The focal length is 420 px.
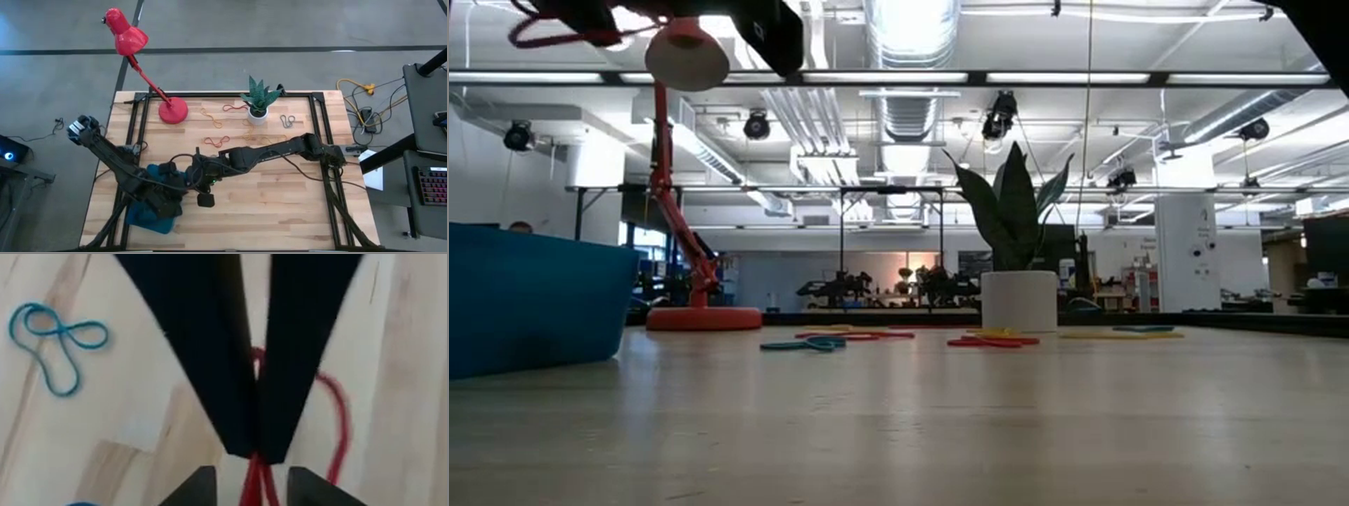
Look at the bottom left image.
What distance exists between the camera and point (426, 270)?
0.31 m

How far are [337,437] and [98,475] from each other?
0.522 feet

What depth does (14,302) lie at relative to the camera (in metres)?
0.31

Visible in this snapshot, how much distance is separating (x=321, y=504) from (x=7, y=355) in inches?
11.08

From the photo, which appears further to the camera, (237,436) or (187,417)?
(187,417)

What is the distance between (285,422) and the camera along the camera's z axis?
8.1cm

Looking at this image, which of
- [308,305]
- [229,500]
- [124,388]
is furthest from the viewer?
[124,388]

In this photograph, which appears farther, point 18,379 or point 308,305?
point 18,379

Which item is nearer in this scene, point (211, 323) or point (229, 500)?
point (211, 323)

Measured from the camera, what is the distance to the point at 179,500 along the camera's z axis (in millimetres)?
82

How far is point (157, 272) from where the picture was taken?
0.07 m

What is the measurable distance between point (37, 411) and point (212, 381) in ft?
0.80

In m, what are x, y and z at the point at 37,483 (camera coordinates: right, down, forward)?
(-0.123, 0.068, 0.271)

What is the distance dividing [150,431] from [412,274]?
0.716 ft

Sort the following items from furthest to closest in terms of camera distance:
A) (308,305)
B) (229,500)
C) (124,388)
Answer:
(124,388) → (229,500) → (308,305)

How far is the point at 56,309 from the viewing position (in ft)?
1.01

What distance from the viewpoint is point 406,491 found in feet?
0.87

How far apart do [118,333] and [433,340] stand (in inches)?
8.66

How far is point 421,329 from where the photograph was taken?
0.977 ft

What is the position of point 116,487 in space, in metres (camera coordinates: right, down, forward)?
(-0.070, 0.070, 0.269)

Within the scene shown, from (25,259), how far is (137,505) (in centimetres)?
20.4

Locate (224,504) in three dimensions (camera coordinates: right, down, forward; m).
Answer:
(0.000, 0.079, 0.264)

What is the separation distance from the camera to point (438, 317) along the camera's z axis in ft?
0.98
